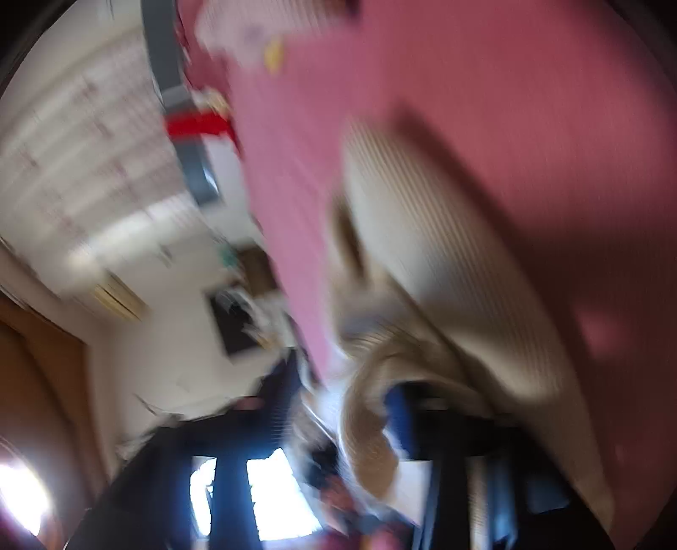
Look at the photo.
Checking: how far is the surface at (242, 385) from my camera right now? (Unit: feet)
~7.7 ft
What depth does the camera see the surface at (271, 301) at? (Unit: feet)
~7.7 ft
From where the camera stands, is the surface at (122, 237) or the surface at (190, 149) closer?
The surface at (190, 149)
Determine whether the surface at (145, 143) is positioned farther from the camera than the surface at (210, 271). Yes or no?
No
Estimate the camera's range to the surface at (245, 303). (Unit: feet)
~8.3 ft
